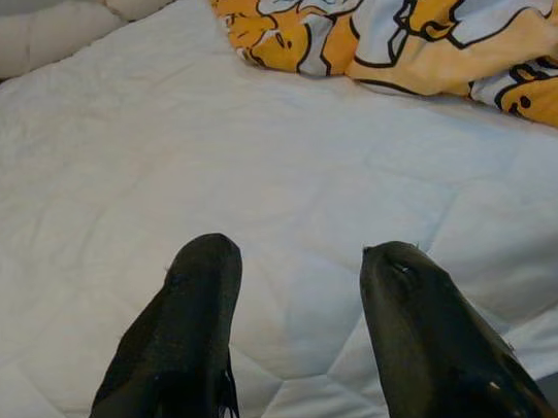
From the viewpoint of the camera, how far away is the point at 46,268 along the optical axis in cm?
48.4

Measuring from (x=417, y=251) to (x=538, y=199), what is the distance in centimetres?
31.9

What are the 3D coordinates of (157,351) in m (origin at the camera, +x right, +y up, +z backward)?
(-0.019, -0.022, -0.062)

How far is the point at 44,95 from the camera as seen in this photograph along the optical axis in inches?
38.56

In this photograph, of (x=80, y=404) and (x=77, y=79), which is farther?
(x=77, y=79)

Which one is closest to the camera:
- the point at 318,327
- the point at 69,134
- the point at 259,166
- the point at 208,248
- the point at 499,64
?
the point at 208,248

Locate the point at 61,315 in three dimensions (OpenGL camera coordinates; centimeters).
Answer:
(-23.0, -11.3, -42.6)

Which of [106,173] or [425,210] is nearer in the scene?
[425,210]

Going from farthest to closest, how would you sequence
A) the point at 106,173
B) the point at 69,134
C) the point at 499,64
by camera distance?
the point at 69,134
the point at 106,173
the point at 499,64

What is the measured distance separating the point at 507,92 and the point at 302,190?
214 mm

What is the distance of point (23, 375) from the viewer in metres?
0.396

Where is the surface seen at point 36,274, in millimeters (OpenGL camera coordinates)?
(-290, -78, -483)

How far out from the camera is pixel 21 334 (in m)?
0.426

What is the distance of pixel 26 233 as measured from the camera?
21.89 inches

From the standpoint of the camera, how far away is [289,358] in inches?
13.84

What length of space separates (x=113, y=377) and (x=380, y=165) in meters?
0.389

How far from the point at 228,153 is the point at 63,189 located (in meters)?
0.271

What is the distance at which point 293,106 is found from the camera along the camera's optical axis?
0.553 m

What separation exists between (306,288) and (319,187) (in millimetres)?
115

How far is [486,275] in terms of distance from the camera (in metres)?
0.341

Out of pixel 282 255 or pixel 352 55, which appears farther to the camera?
pixel 352 55

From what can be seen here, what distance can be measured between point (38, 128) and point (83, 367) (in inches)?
24.79

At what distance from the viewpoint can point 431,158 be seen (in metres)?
0.407
